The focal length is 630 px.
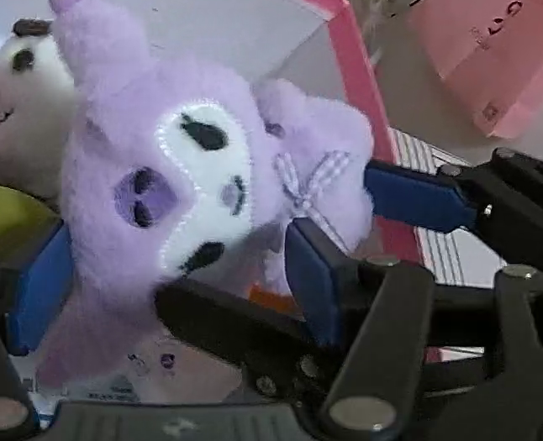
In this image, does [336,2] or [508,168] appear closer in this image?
[508,168]

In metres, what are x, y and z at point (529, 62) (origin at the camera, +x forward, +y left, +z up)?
(0.942, -0.427, 0.235)

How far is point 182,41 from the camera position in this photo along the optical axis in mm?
292

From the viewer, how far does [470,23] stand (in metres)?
1.04

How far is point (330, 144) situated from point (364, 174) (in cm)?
2.8

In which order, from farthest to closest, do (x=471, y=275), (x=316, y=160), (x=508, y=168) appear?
(x=471, y=275), (x=508, y=168), (x=316, y=160)

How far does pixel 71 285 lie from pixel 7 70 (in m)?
0.10

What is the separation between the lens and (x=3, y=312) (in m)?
0.10

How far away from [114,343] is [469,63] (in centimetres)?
101.4

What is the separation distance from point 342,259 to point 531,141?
99.0 cm

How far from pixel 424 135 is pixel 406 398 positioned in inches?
46.52

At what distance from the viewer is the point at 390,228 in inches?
9.10

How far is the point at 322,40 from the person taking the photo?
0.955ft

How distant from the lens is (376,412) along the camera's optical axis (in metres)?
0.07

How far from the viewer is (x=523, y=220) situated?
18.4 centimetres

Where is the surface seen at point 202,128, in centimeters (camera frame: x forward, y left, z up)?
(15.2, 1.7, 2.3)

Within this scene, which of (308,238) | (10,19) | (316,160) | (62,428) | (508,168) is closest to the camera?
(62,428)

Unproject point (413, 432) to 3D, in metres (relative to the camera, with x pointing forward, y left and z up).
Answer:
(0.065, -0.016, -0.023)

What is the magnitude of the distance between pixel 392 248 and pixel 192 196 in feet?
0.34

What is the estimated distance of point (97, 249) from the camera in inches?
5.57

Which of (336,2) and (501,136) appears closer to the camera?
(336,2)

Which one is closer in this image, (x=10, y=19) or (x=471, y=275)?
(x=10, y=19)

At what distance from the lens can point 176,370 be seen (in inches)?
8.65
